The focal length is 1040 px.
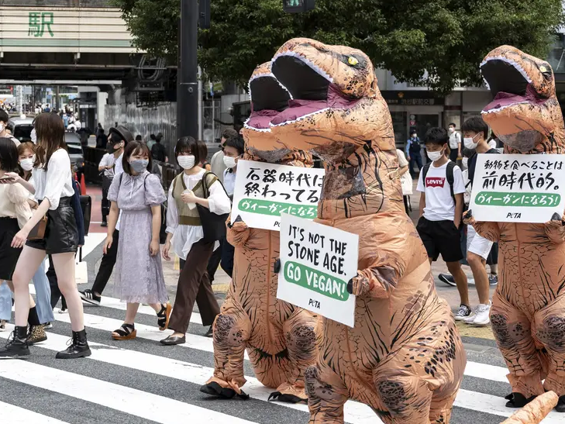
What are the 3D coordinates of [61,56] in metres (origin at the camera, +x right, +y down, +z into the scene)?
(-7.90, -5.57, 36.91)

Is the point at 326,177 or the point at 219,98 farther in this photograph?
the point at 219,98

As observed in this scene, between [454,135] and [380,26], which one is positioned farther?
[454,135]

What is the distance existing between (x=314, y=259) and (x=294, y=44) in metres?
1.12

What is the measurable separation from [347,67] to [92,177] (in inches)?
1075

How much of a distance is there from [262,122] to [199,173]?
8.82 ft

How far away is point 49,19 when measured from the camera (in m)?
35.0

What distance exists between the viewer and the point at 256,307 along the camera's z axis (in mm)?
7022

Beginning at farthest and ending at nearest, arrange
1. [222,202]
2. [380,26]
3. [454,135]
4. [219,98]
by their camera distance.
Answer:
[219,98] → [454,135] → [380,26] → [222,202]

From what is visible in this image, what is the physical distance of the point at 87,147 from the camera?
34.0m

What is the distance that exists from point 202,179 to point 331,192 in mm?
3486

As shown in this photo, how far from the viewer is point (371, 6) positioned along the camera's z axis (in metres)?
20.7

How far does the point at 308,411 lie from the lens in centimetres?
690

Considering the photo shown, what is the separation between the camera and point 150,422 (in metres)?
6.56

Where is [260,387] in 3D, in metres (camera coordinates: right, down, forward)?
(-0.16, 1.29, 7.57)

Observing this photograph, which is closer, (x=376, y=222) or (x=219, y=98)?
(x=376, y=222)

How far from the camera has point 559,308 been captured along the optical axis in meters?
6.58

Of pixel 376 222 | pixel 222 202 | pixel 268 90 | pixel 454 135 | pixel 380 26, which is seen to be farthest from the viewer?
pixel 454 135

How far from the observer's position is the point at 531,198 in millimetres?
6732

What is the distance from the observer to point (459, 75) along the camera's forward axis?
72.0 ft

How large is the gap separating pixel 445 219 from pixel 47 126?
409cm

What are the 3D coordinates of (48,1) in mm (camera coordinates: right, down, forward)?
(-11610, -10418, 51154)

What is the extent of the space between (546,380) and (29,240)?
3.98m
